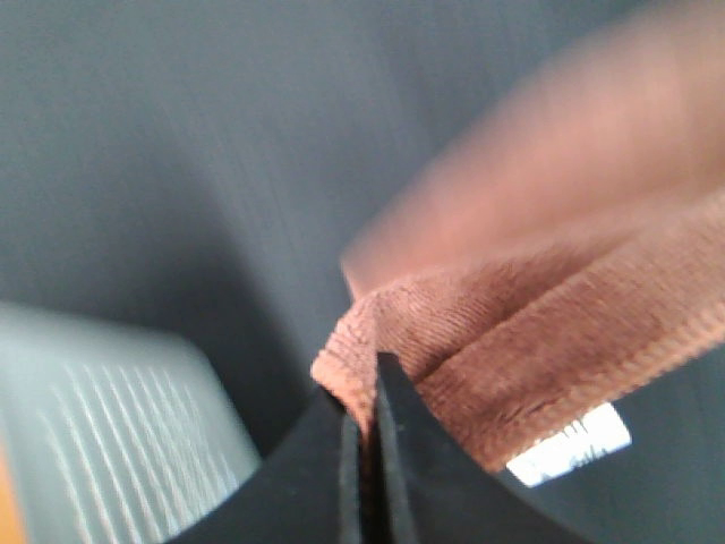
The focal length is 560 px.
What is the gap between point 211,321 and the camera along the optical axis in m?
0.334

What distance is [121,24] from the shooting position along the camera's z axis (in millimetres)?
414

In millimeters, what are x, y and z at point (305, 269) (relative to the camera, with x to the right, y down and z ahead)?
(-32, 13, 323)

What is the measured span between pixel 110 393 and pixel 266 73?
228mm

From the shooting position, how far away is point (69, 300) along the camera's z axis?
0.369 metres

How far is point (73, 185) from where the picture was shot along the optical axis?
39.1 centimetres

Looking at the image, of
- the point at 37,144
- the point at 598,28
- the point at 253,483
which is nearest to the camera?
the point at 253,483

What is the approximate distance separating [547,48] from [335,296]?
18.0 centimetres

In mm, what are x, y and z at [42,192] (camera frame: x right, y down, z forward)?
(-224, -39, 398)

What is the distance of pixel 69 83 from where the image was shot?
0.416 m

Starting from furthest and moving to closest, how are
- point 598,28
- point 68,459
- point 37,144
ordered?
point 37,144, point 598,28, point 68,459

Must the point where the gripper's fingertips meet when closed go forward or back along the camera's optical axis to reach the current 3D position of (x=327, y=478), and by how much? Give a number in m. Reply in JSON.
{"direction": "back", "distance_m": 0.048}

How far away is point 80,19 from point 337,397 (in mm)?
440

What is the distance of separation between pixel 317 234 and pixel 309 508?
264 millimetres

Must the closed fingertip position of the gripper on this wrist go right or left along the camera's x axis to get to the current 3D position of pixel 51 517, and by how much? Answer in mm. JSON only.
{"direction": "left", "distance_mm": 87}

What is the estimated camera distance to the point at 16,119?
42.5 centimetres

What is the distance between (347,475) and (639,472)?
22.9 cm

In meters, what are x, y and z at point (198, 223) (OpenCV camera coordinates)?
(-0.101, -0.015, 0.351)

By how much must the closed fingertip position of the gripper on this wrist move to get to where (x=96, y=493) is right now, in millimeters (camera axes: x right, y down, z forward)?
(-84, 47, 60)

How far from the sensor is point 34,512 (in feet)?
0.507

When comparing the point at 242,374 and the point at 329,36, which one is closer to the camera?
the point at 242,374

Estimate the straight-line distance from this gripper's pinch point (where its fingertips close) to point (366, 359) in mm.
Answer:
13

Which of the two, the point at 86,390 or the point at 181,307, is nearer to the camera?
the point at 86,390

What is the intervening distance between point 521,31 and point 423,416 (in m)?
0.282

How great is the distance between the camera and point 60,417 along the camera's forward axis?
0.606ft

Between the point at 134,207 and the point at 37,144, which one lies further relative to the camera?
the point at 37,144

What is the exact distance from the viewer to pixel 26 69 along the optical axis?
0.435 metres
